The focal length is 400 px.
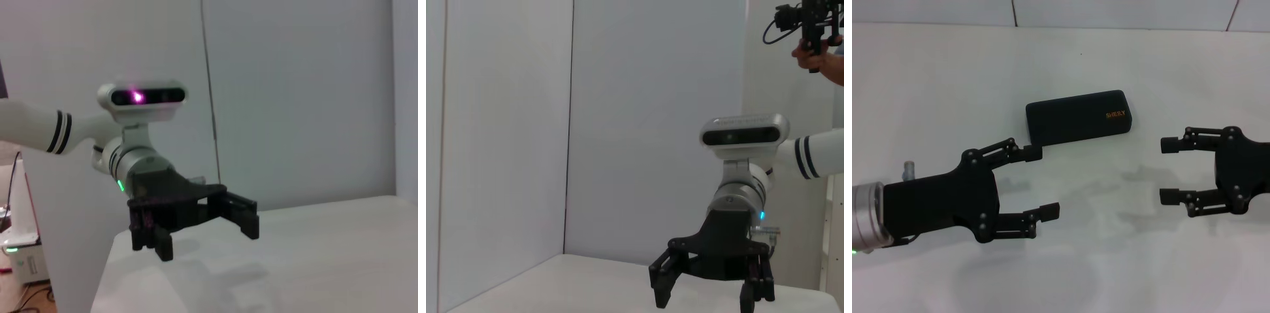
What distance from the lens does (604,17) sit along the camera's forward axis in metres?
0.882

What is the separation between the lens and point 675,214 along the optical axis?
2.931 ft

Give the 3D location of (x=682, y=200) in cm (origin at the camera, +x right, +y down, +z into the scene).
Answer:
(11.6, 9.6, 88.8)

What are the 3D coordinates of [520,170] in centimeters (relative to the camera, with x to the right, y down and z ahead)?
(-21.0, 2.3, 76.1)

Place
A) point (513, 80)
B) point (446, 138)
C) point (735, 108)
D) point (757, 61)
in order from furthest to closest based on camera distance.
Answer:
1. point (757, 61)
2. point (735, 108)
3. point (513, 80)
4. point (446, 138)

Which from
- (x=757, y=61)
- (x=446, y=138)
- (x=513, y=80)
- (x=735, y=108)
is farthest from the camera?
(x=757, y=61)

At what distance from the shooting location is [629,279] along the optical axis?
31.78 inches

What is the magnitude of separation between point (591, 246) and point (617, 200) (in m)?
0.131

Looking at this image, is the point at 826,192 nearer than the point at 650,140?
No

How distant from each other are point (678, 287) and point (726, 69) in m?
0.456

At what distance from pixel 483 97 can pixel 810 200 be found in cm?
131.1

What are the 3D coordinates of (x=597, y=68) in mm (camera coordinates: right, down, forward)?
(-76, -205, 900)

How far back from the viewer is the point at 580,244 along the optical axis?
95.5 centimetres

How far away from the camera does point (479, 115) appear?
0.638 meters

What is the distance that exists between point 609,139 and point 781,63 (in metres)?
0.903

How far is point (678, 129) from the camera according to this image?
34.41 inches

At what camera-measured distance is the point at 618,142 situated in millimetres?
908

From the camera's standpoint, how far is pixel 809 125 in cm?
149.5

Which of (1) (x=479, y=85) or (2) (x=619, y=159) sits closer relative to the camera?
(1) (x=479, y=85)

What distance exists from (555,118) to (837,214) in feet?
3.898

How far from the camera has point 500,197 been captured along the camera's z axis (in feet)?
2.325

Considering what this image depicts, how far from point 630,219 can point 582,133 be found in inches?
9.07
